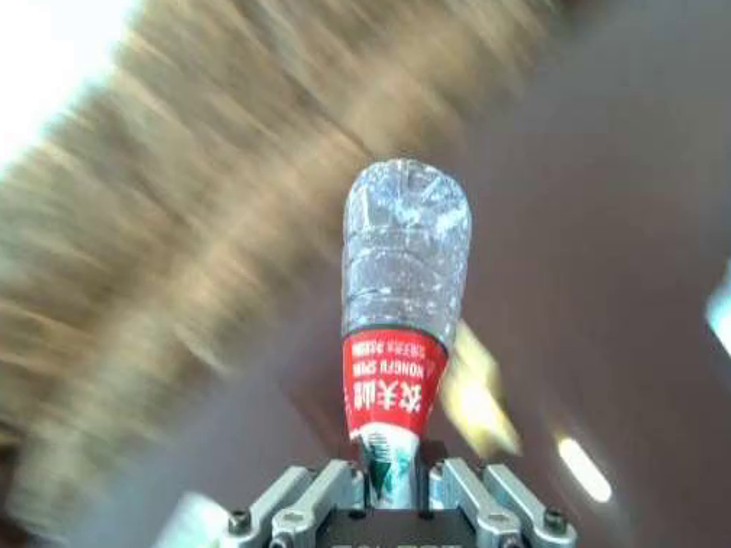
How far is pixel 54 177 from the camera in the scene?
124.4cm

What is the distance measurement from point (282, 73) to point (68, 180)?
617mm

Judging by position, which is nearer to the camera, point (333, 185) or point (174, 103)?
point (333, 185)

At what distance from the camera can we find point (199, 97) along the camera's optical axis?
4.205ft

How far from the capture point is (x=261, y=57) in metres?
1.287

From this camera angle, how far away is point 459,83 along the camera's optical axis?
107.3 cm

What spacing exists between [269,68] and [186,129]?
262 mm

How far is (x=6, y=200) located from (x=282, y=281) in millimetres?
812

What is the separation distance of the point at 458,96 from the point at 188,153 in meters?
0.739

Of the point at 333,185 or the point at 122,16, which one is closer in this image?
the point at 333,185

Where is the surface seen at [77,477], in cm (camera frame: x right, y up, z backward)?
(-66.4, -35.2, -104.6)

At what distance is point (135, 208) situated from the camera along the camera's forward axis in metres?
1.311

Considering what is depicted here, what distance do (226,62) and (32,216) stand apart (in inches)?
23.67

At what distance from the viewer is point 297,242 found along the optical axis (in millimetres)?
1022

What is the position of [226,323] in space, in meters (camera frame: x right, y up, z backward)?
(-0.305, -0.081, -1.019)

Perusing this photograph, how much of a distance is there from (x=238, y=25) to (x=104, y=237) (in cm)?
57.4

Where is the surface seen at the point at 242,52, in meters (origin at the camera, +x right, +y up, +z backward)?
(-0.333, 0.446, -1.279)

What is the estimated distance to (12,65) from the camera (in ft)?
4.321

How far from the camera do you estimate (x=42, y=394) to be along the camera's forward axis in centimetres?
120.0

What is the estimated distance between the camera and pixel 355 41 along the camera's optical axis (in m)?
1.305
